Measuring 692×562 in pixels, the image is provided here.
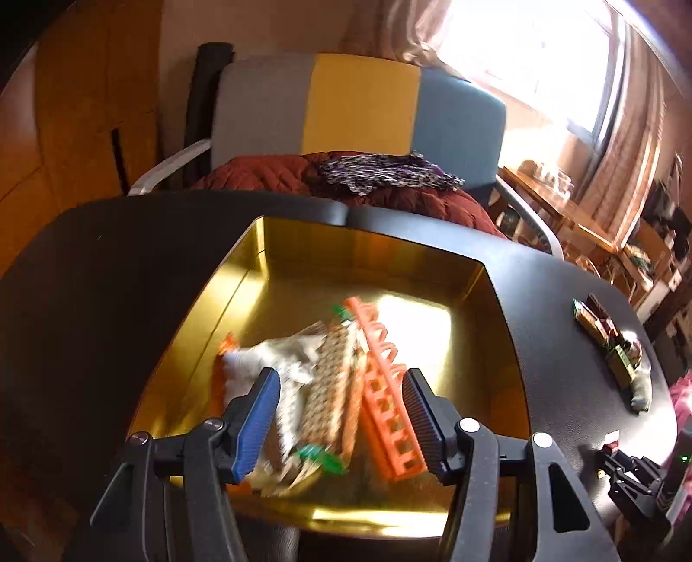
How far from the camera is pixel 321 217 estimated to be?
41.5cm

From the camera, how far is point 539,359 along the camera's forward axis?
0.869ft

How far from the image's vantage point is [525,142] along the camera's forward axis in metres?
0.943

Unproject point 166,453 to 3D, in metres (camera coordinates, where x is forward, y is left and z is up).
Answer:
(0.061, 0.056, -0.048)

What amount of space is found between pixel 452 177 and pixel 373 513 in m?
0.743

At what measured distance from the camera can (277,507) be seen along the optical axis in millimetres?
146

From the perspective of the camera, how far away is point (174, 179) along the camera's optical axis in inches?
41.04

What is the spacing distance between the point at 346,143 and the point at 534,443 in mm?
975

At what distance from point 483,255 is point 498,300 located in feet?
0.659

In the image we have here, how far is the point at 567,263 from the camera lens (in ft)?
1.530

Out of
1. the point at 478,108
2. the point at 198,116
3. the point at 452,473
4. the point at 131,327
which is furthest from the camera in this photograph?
the point at 198,116

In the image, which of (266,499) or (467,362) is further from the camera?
(467,362)

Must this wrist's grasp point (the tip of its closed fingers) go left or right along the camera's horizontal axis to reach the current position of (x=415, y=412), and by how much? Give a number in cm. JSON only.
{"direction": "right", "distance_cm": 3.0}

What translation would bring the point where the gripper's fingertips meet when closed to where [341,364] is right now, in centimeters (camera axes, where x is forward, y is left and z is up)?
(3.3, -0.1, -0.4)

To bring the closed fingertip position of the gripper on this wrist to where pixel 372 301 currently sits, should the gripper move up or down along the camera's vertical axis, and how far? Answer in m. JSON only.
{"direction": "up", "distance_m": 0.035}

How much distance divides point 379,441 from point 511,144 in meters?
1.487

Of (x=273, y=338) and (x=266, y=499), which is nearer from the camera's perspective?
(x=266, y=499)

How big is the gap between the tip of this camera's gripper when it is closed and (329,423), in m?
0.034

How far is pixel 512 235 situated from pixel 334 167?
101.3cm

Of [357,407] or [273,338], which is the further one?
[273,338]

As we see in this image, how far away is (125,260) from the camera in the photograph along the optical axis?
0.304m

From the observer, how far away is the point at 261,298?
0.280 m

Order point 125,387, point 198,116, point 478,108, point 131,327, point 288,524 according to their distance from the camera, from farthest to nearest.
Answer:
point 198,116, point 478,108, point 131,327, point 125,387, point 288,524

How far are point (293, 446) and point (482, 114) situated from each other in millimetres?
1120

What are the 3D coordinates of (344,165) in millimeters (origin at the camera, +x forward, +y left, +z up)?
(705, -11, 401)

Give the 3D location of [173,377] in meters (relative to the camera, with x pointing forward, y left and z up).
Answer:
(0.169, 0.128, -0.058)

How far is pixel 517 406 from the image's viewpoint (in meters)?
0.171
